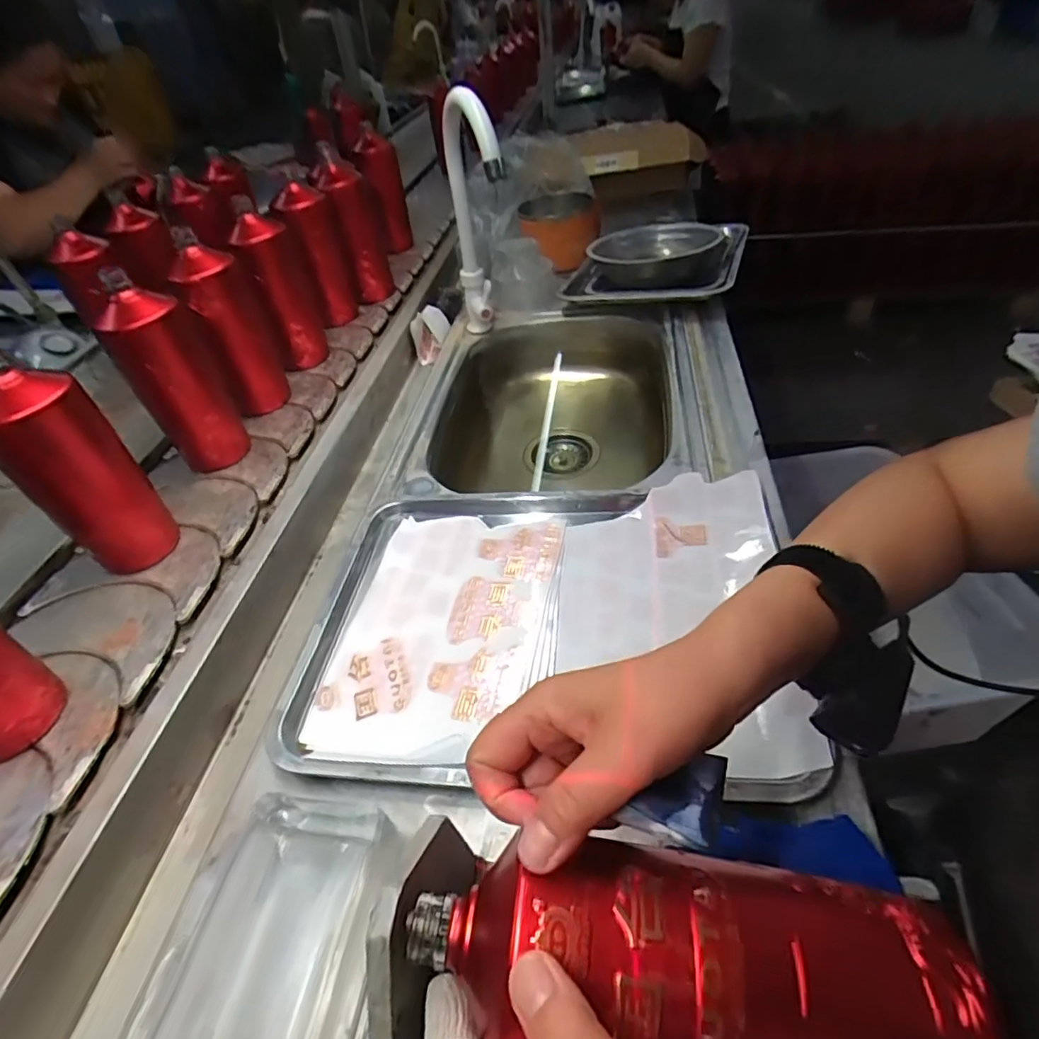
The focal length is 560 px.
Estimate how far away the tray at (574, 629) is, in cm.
47.0
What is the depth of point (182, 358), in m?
0.58
